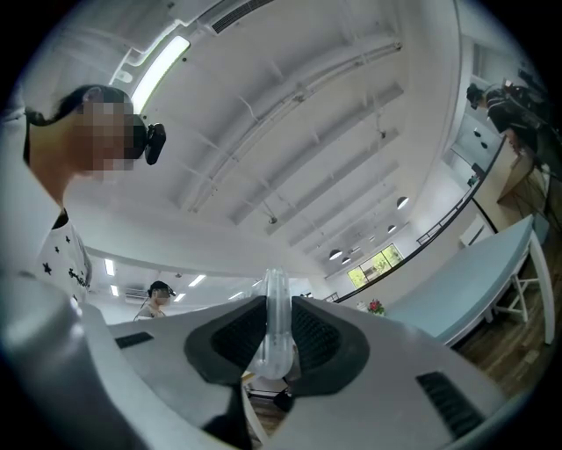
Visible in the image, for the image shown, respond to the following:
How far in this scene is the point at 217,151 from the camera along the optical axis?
1.76m

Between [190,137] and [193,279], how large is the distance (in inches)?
149.81

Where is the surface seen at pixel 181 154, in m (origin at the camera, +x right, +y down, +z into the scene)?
(-1.541, -1.157, 1.611)

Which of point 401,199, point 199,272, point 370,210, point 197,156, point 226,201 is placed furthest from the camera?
point 370,210

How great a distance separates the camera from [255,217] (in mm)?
3595

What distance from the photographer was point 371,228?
627.7cm

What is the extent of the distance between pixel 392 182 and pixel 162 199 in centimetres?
720.3

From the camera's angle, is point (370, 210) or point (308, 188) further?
point (370, 210)

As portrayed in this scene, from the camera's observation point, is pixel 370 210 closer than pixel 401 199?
No

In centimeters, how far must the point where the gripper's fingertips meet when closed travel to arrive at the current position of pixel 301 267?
544.1

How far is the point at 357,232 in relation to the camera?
256.60 inches

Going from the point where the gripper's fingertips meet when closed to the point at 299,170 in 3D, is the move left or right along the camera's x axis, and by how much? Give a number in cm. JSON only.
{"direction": "right", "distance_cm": 43.1}

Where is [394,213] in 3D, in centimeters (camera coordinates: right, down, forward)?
(596.9, -82.0, 566.3)

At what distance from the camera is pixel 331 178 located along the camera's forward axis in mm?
3570

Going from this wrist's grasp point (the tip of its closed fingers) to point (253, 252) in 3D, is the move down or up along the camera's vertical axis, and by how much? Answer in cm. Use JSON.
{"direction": "down", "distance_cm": 57.5}

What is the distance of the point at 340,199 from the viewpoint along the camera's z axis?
176.22 inches

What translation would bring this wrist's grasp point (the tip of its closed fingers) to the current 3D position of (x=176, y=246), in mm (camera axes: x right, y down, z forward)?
(-1686, 237, 1726)

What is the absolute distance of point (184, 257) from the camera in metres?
1.88

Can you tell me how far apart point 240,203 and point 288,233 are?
2.38 m

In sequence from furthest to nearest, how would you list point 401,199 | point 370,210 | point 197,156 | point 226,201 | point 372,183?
point 370,210
point 372,183
point 401,199
point 226,201
point 197,156

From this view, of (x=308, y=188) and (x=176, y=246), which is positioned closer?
(x=176, y=246)

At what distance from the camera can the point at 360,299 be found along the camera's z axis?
3.263 feet

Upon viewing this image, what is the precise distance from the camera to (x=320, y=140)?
248.2cm

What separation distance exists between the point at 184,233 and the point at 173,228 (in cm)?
21.8

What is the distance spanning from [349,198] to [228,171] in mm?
4225

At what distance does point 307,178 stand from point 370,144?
215.3 cm

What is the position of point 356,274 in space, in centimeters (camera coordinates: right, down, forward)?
(397.4, 239.3, 615.8)
